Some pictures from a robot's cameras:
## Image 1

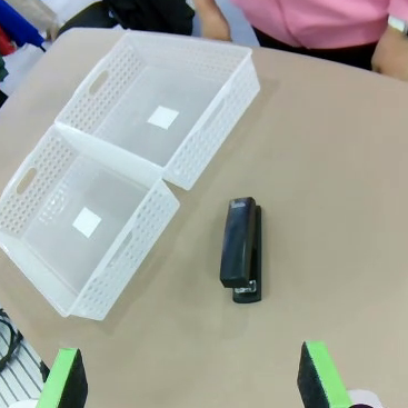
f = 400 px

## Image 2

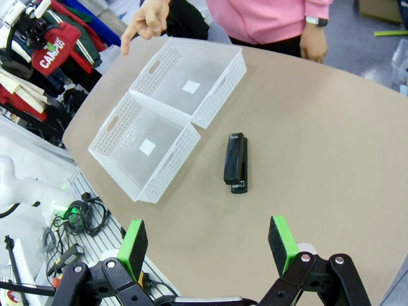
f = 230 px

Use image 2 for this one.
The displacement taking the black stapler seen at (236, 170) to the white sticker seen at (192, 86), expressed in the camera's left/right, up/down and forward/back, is 91mm left, 223mm up and 219mm forward.
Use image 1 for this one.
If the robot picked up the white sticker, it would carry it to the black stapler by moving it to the right in the frame.
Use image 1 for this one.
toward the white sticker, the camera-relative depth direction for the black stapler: farther
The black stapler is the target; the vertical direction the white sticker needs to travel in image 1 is down.
